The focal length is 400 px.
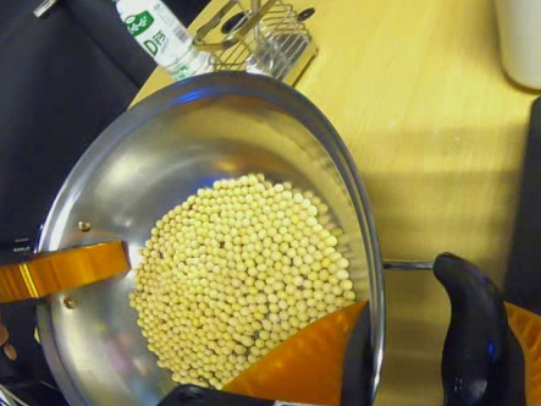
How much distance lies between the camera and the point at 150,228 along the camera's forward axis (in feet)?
0.96

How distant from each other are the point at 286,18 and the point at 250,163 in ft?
0.74

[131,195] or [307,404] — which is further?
[131,195]

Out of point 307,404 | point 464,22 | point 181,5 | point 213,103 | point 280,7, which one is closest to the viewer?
point 307,404

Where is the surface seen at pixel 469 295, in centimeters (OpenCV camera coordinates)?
(6.2, 3.7, 11.6)

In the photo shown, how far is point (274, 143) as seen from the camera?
225 mm

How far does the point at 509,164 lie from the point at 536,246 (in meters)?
0.10

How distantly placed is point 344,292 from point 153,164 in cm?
16.7

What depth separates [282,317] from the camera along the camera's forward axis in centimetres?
21.0

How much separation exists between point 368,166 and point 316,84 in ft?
0.46

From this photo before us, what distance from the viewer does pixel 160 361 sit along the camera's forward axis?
248mm

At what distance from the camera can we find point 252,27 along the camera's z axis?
33.4 centimetres

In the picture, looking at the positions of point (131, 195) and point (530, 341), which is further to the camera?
point (131, 195)

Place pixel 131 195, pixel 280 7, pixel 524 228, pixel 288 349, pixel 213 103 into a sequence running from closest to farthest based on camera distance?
pixel 288 349
pixel 524 228
pixel 213 103
pixel 131 195
pixel 280 7

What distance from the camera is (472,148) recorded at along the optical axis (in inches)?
10.57

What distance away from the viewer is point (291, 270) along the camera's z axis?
21.8cm

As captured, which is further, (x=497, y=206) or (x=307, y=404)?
(x=497, y=206)

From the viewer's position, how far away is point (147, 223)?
0.29m

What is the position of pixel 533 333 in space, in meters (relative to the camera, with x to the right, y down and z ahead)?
(0.075, 0.051, 0.098)

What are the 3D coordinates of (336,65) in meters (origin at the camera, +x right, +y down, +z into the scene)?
(0.066, -0.167, 0.399)

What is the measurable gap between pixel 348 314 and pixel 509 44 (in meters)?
0.25

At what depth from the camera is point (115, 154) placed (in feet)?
0.89

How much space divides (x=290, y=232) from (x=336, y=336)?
0.11 meters
